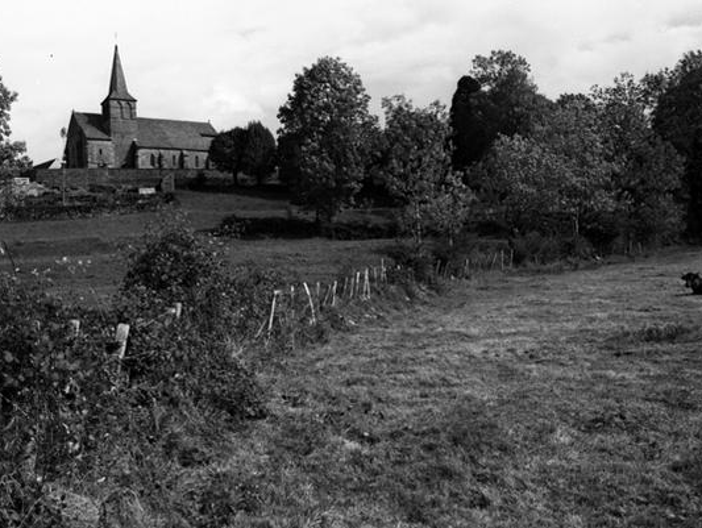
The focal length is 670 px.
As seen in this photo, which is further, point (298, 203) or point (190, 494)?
point (298, 203)

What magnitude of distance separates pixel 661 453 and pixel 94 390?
23.6 feet

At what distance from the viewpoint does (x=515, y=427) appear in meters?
10.0

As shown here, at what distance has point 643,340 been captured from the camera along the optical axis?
16633 millimetres

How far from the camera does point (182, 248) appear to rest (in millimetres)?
12196

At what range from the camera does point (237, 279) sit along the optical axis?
1366 centimetres

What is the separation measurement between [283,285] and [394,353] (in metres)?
3.24

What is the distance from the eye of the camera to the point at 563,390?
1225cm

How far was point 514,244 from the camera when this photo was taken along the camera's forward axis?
40955mm

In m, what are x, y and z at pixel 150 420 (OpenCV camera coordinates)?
(-2.51, 1.97, 8.19)

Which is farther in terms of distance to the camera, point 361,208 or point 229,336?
point 361,208

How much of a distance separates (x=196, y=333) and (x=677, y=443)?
6.98 metres

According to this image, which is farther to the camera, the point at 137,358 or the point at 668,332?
the point at 668,332

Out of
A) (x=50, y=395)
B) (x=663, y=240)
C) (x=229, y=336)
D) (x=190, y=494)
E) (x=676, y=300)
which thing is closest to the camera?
(x=50, y=395)

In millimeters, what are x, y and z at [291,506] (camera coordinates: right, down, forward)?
(-640, 2596, 7134)

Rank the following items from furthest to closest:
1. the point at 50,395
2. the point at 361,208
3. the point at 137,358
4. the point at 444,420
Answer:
1. the point at 361,208
2. the point at 444,420
3. the point at 137,358
4. the point at 50,395

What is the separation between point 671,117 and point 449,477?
61.8 m

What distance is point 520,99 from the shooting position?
67.3 metres

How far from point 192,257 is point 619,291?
20.1 metres

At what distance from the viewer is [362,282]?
23968 millimetres

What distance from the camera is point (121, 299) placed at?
9.78 m

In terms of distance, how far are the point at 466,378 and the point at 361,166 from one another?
4343 centimetres

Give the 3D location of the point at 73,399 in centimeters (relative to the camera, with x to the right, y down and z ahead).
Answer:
(-234, 115, 545)
